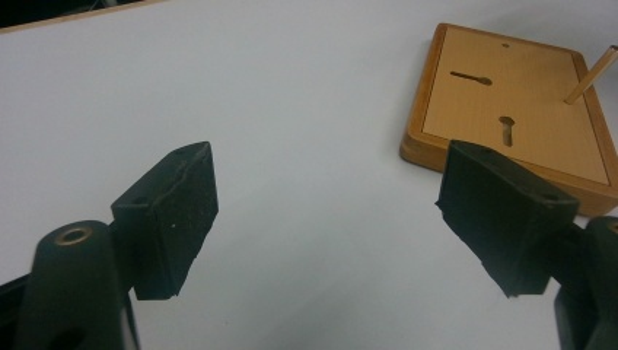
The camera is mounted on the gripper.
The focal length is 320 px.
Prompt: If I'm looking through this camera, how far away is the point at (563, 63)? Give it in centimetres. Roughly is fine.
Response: 27 cm

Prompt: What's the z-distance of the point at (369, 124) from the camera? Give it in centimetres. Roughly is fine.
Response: 23 cm

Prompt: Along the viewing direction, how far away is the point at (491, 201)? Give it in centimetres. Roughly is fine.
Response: 8 cm

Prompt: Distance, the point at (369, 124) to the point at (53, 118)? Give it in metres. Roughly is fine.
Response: 0.23 m

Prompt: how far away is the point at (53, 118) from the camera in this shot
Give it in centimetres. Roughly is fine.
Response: 22 cm

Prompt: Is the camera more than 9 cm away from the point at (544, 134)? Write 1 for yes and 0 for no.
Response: 1

